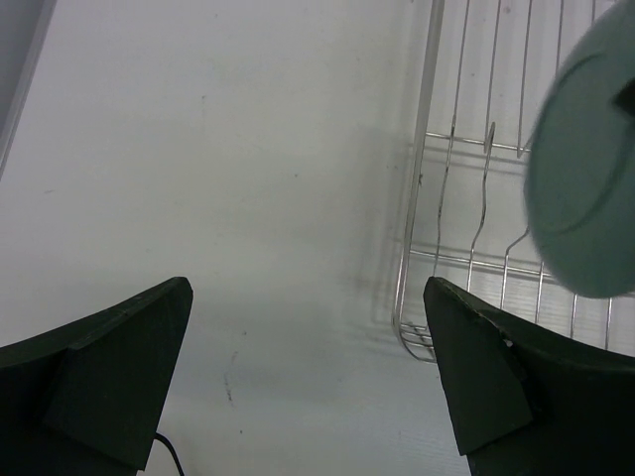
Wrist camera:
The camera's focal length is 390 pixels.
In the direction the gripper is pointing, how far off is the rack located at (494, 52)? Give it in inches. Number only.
12.2
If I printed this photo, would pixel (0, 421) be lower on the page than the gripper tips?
yes
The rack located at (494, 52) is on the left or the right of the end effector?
right
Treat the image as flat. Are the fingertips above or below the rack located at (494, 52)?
below
